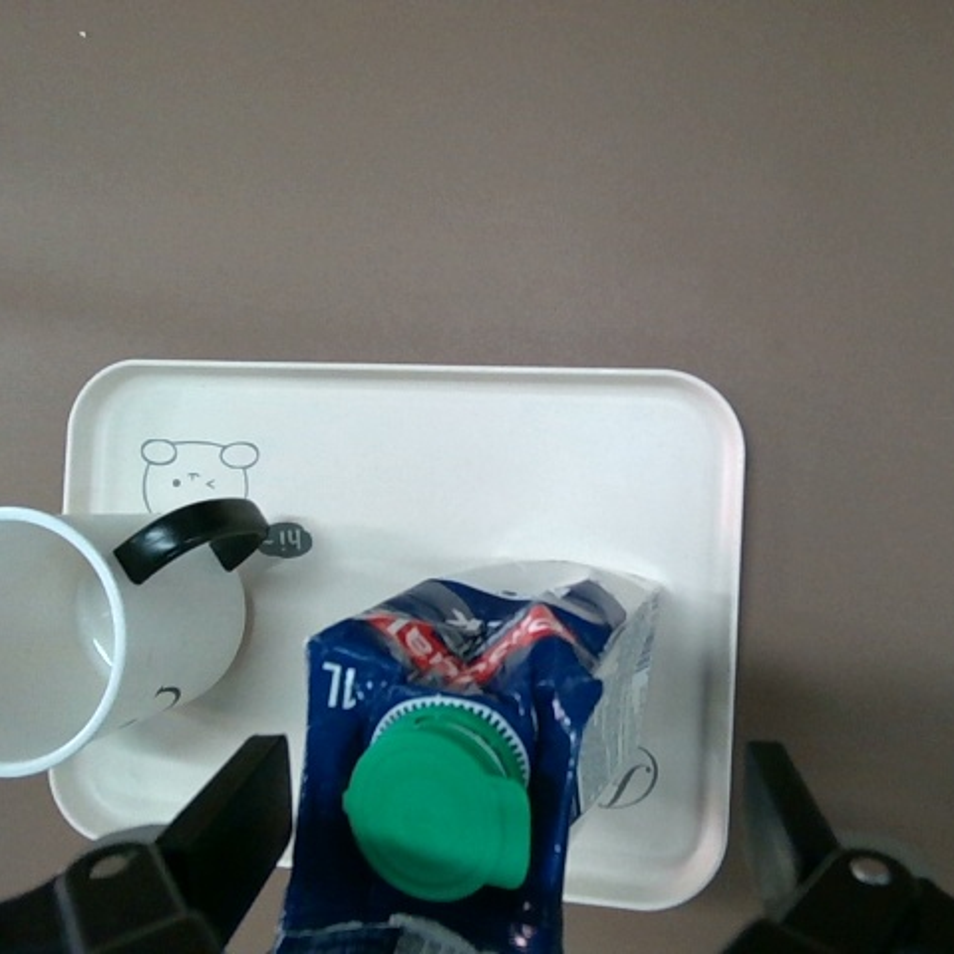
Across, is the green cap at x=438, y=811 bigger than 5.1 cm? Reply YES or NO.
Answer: NO
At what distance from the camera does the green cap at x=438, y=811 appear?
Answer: Close to 132 mm.
